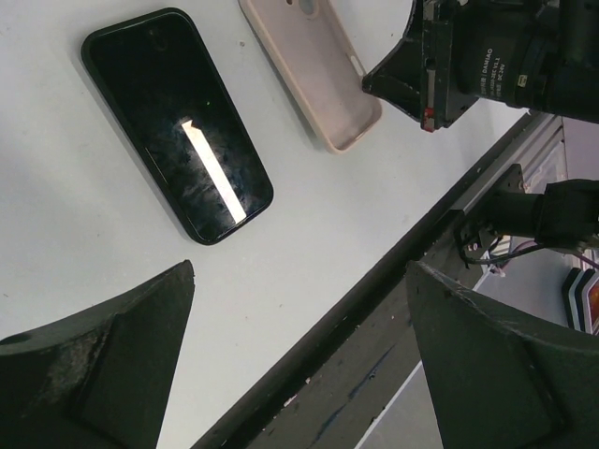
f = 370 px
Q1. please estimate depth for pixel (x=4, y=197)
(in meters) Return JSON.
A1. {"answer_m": 0.198}

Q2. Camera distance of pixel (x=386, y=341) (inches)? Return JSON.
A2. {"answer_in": 16.4}

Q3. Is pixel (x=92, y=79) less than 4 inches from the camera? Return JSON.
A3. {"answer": false}

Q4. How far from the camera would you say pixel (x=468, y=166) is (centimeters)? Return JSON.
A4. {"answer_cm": 49.9}

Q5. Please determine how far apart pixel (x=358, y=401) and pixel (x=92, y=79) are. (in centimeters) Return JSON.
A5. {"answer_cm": 38.0}

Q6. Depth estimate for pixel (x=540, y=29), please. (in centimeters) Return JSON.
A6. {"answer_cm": 20.3}

